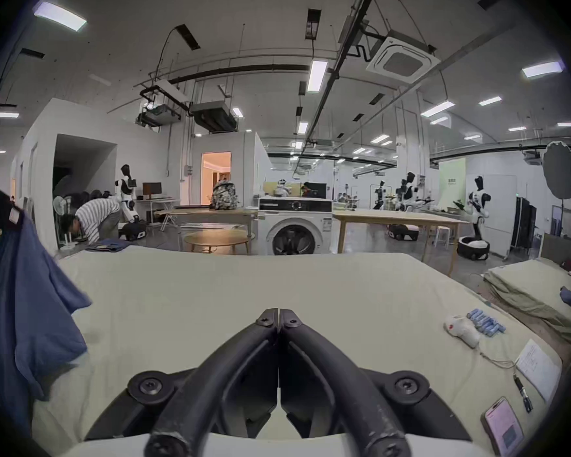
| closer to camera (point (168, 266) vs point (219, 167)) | point (168, 266) |
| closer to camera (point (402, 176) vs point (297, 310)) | point (297, 310) |
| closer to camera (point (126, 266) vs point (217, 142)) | point (126, 266) |
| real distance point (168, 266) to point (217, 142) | 6.31 m |
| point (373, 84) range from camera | 4.91 m |
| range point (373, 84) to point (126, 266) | 7.94 m |
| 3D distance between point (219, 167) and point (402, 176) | 6.75 m |
